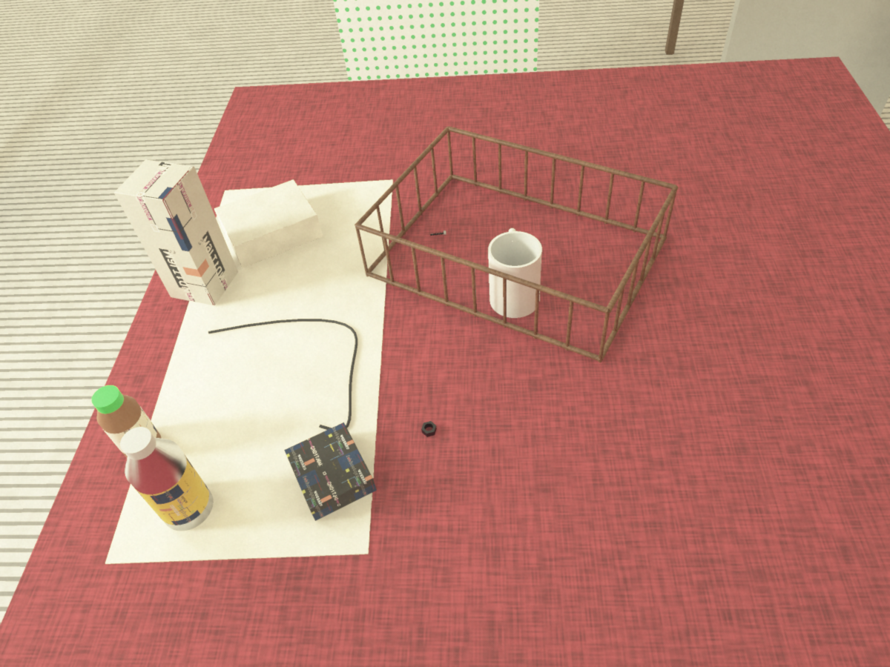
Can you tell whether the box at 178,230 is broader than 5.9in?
No.
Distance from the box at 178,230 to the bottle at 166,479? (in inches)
14
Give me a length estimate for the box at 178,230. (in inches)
8
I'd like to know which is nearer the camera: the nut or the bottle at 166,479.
bottle
